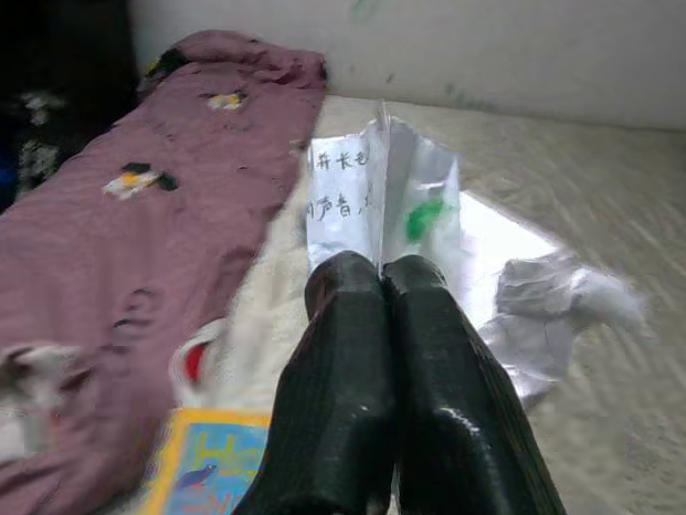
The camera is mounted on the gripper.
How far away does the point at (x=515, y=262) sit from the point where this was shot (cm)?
~13.0 cm
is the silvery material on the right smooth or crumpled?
It's crumpled.
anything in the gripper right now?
Yes, a piece of white paper with handwriting on it is at the fingertips.
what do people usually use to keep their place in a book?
a bookmark
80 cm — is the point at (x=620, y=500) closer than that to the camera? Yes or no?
Yes
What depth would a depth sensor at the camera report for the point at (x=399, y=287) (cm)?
~9.2 cm
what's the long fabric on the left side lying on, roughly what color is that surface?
a pale beige or grey surface
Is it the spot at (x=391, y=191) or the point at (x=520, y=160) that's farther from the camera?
The point at (x=520, y=160)
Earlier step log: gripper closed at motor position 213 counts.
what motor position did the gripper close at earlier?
It closed at 213 counts.
